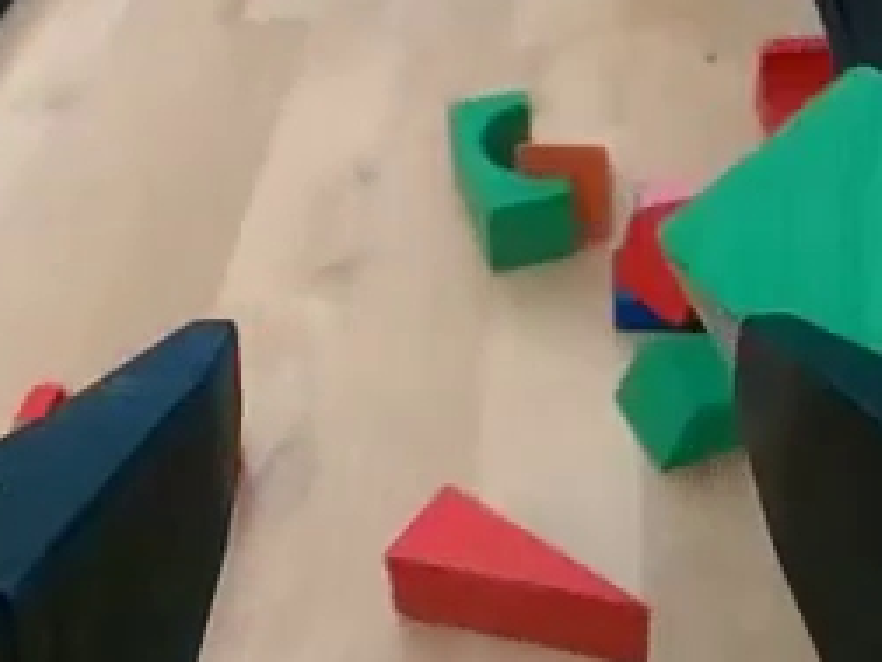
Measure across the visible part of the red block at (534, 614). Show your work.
Actual span ≈ 6.0 cm
Opposite edges: (399, 532), (608, 660)
Span in pixels = √((608 - 399)² + (660 - 532)²) = 245 px
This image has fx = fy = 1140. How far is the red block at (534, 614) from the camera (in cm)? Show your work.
Depth = focal length × actual span / span in pixels = 1140 × 6.0 / 245 = 27.9 cm
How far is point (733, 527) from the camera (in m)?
0.306
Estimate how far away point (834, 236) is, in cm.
11.4
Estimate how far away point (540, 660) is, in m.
0.285
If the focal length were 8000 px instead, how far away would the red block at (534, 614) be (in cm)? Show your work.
Depth = focal length × actual span / span in pixels = 8000 × 6.0 / 245 = 195.9 cm
